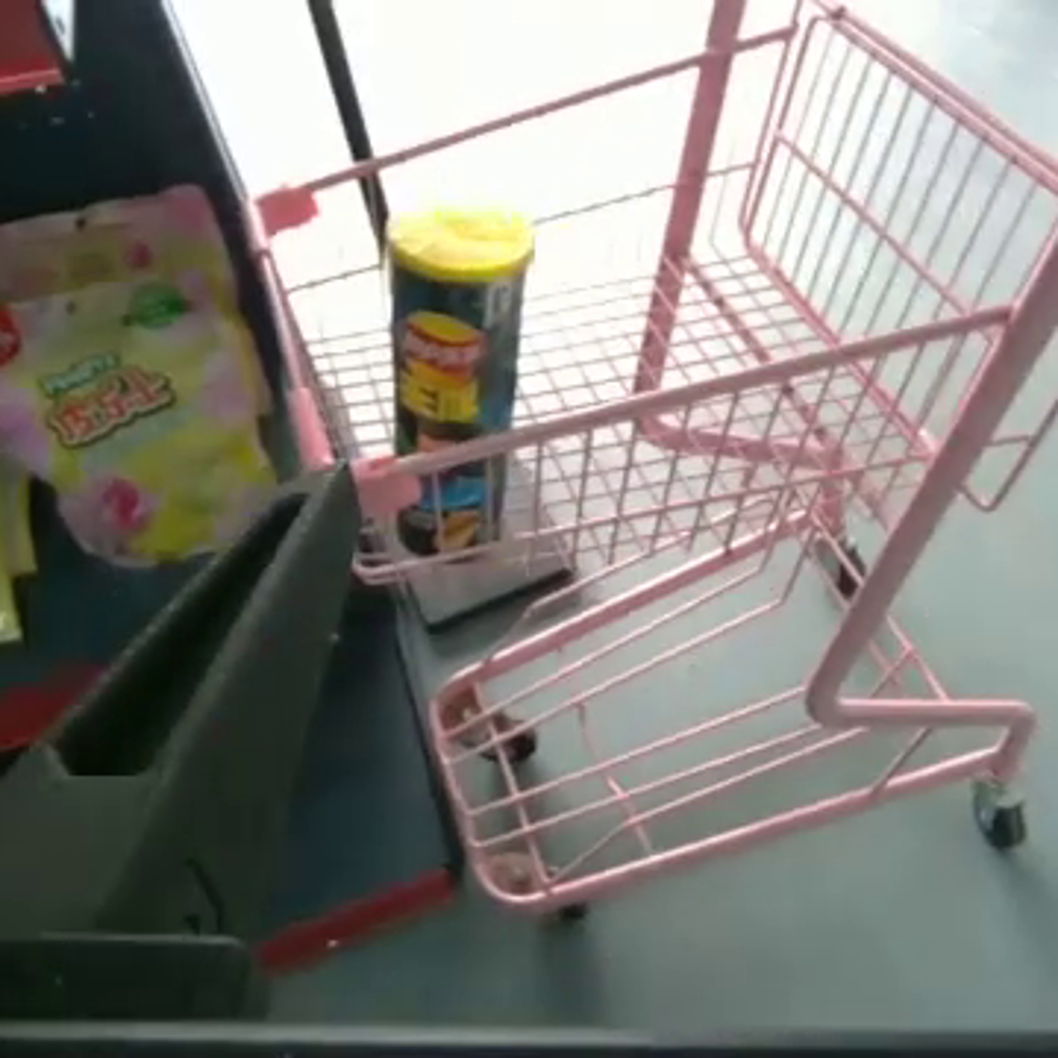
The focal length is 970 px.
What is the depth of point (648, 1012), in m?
1.045
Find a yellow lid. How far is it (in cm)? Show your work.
Location: (454, 245)
Endpoints: (392, 245), (533, 245)
Apparent size = 533 - 392 = 141 px
True size ≈ 6.5 cm
Distance = focal length · true size / apparent size = 970 · 6.5 / 141 = 44.7 cm
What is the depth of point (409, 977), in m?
1.070
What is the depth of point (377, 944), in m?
1.089
